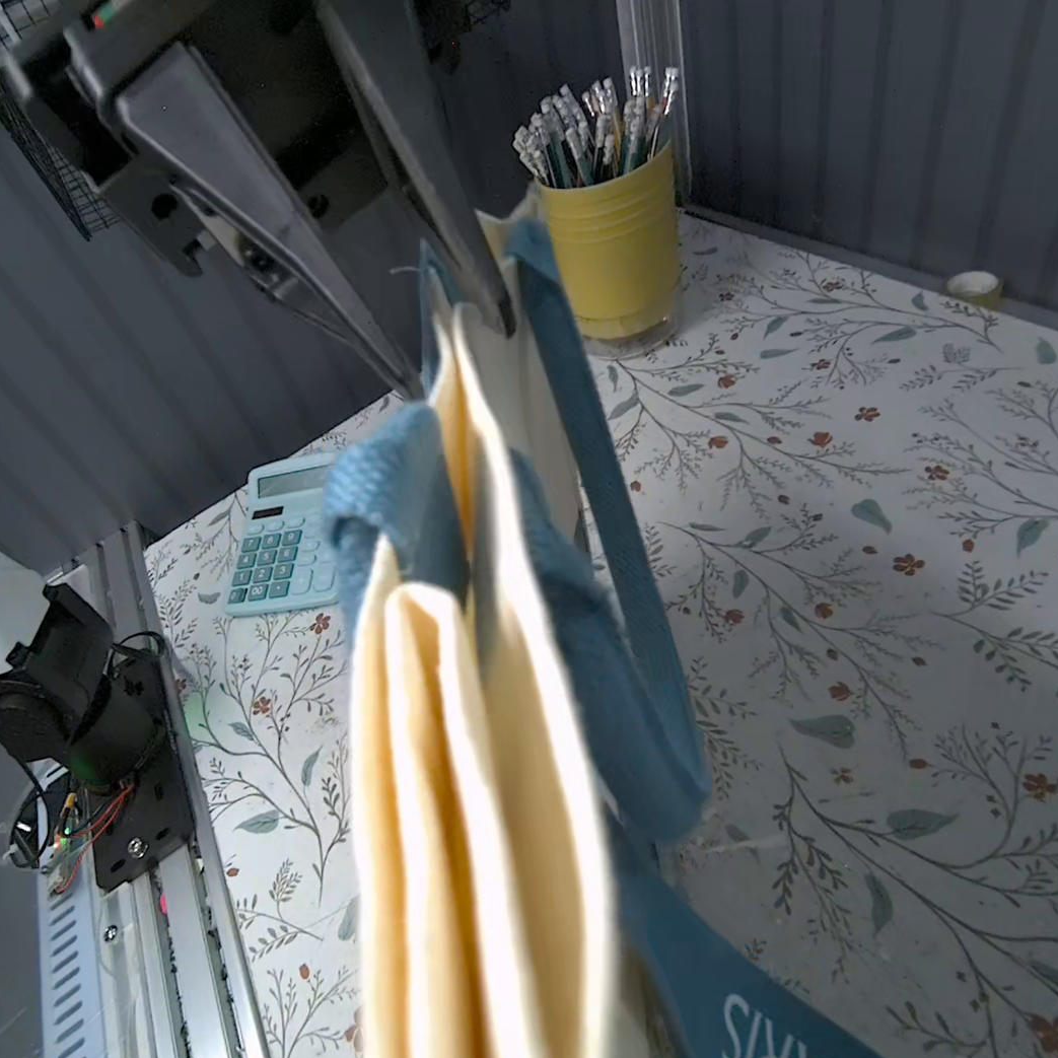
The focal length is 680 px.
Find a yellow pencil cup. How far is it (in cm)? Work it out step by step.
Location: (615, 221)
Endpoints: (607, 182), (647, 330)
Size in the image = √((647 - 607)² + (330 - 182)²) = 153 px
Real size ≈ 12.5 cm
Depth = focal length · real size / size in the image = 680 · 12.5 / 153 = 55.6 cm
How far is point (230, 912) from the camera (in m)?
0.43
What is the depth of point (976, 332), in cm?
53.2
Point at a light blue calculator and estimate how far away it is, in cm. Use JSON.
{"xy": [284, 564], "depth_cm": 59.4}
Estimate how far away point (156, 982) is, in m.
0.42
